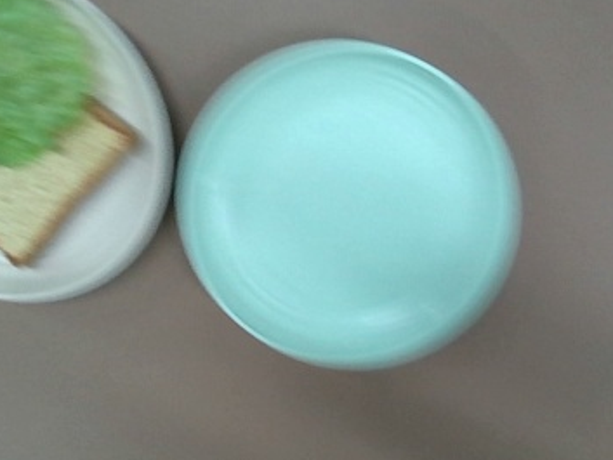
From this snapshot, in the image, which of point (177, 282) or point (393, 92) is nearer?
point (393, 92)

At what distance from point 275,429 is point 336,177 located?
188 millimetres

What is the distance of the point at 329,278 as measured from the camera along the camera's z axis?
435 millimetres

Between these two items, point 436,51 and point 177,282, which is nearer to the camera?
point 436,51

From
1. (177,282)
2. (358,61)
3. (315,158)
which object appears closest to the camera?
(358,61)

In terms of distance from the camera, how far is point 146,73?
39.0 centimetres

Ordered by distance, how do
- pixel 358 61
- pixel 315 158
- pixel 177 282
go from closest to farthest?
pixel 358 61 → pixel 315 158 → pixel 177 282

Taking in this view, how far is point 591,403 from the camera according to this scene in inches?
17.87

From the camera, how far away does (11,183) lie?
414mm

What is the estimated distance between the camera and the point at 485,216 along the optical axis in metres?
0.406

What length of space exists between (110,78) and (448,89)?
0.194 meters

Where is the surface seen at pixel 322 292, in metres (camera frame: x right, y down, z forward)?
(0.011, 0.041, 0.437)

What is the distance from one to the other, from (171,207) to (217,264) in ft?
0.159

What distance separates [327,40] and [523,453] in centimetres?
31.6

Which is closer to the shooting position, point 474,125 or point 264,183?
point 474,125

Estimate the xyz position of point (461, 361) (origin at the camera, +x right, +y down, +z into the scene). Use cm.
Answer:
(10.6, 9.1, 45.2)

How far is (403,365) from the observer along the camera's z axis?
17.94 inches

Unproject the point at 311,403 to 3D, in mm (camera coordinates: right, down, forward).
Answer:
(4, 122, 468)

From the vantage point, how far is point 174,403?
1.556 feet

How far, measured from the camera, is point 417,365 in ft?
1.492

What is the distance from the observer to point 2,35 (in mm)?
372

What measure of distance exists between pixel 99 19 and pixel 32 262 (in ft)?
0.521

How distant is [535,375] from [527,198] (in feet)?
0.415
